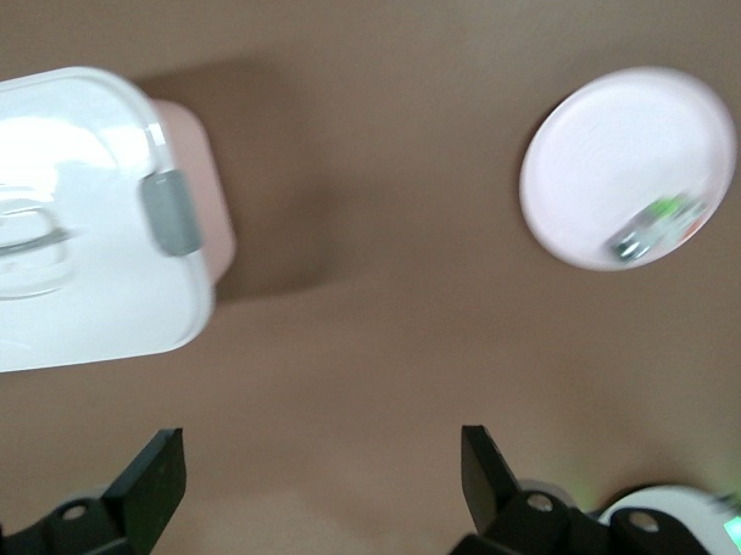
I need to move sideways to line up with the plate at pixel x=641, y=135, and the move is 287 mm right.
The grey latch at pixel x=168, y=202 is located 263 mm from the end effector's fingertips.
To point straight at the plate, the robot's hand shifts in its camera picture up.
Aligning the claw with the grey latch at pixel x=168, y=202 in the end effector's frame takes 130 mm left and 84 mm up.
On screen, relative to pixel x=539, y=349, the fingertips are lower.
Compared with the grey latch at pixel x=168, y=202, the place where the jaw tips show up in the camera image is lower.
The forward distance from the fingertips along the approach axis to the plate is 297 mm.
